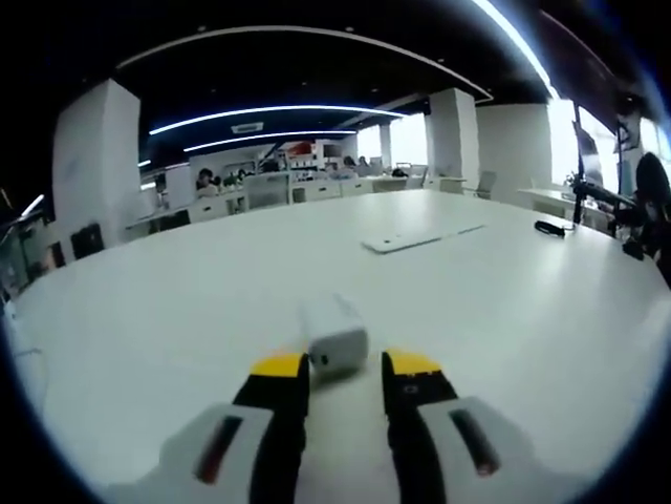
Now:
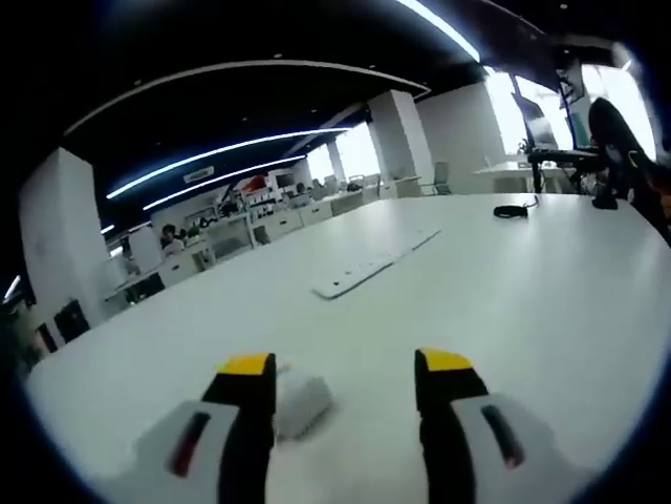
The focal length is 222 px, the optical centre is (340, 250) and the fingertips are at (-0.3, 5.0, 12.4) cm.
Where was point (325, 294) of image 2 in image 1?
[376, 248]
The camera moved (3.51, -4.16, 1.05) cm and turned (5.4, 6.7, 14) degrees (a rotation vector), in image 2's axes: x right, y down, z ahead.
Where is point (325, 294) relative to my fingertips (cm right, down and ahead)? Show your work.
In image 1: (376, 248)
Lens distortion: small
Corrected for the turn = (376, 248) rotated by (-5.4, -6.7, -14) degrees = (351, 263)
Disparity in y = 263 − 294 = -31 px
Pixels from centre = 263 − 250 = 13 px
Depth = (focal length × move down − pixels from centre × move ahead) / disparity = (222 × (-4.16) − 13 × 1.05) / (-31) = (-923.52 − 13.65) / (-31) = -937.17 / (-31) = 30.2 cm
Right of the camera = (x − centre x) × depth / focal length = (325 − 340) × 30.2 / 222 = -2.0 cm
Down from the camera = (y − centre y) × depth / focal length = (294 − 250) × 30.2 / 222 = 6.0 cm
Offset = (right, down, depth) − fingertips = (-2.0, 6.0, 30.2) − (-0.3, 5.0, 12.4) = (-1.7, 1.0, 17.8) cm
Between the fingers? no
